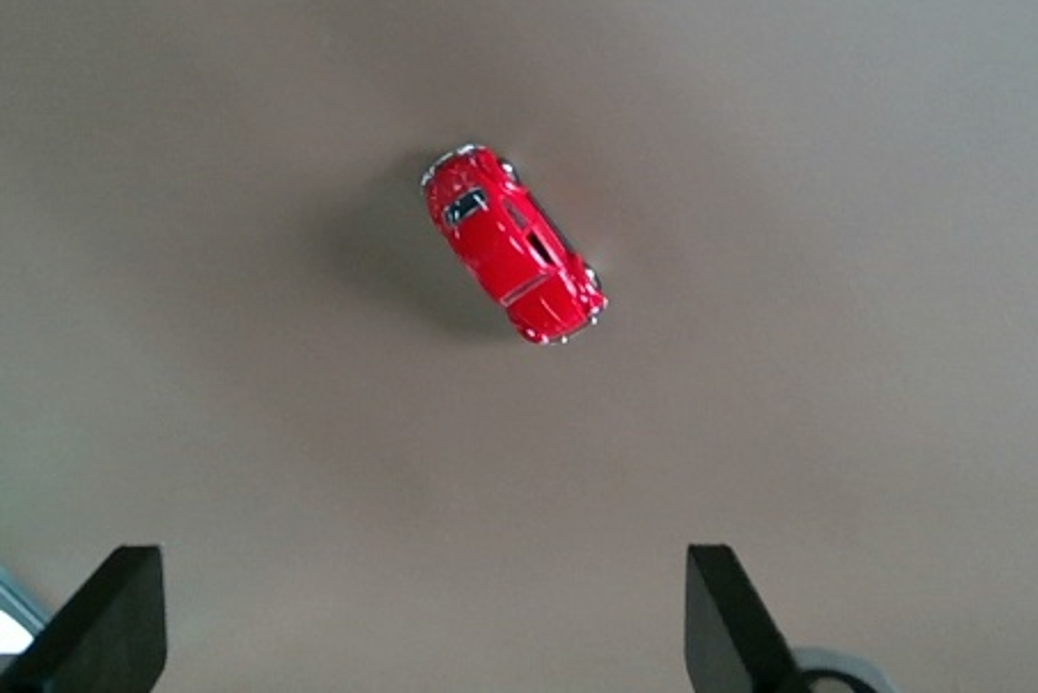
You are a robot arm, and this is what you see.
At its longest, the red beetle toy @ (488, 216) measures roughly 108 millimetres.
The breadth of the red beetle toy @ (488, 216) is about 46 millimetres.
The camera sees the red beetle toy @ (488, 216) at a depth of 417 millimetres.
